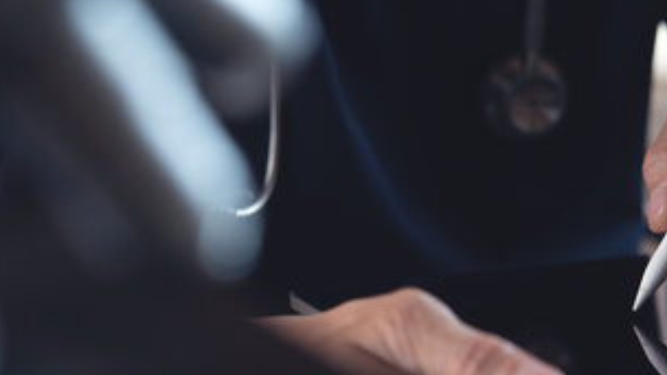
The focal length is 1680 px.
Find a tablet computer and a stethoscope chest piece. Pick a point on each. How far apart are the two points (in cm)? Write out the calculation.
Tablet computer: pixel (654, 336), depth ≈ 65.4 cm
Stethoscope chest piece: pixel (525, 97), depth ≈ 88.5 cm
Difference across the image ≈ 12.0 cm
Depth difference = 88.5 − 65.4 = 23.1 cm
Distance = √(difference across the image² + depth difference²) = √(12.0² + 23.1²) = 26.0 cm
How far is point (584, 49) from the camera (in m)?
0.939
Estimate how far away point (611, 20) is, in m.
0.931
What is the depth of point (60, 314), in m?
0.470
